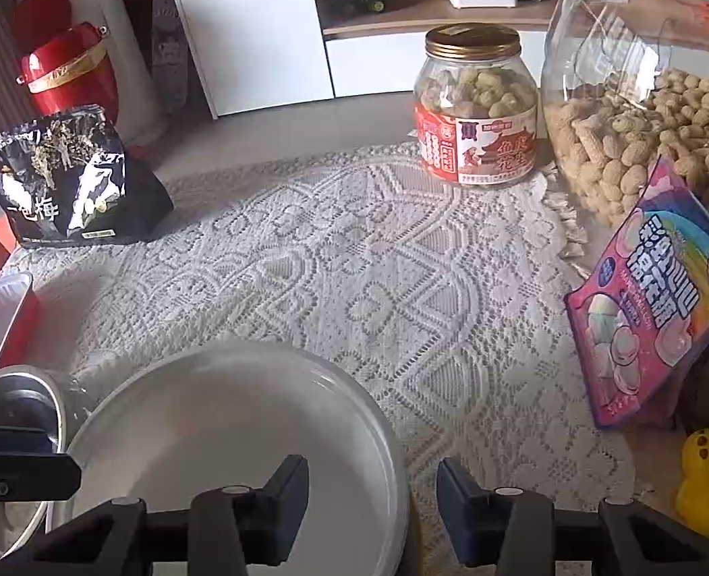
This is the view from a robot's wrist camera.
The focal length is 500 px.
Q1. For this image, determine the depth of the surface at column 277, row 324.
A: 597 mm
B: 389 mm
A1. B

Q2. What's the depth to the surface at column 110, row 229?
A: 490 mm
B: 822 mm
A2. A

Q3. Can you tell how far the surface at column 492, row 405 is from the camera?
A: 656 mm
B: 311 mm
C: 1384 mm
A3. B

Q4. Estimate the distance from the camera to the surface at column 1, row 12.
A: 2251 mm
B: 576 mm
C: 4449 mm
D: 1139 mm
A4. D

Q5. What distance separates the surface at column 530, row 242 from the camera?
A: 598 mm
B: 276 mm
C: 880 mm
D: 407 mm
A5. D

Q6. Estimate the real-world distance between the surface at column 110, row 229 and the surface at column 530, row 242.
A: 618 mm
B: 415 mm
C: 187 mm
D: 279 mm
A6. B

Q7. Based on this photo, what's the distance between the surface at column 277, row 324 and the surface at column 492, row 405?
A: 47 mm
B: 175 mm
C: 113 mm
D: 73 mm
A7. B

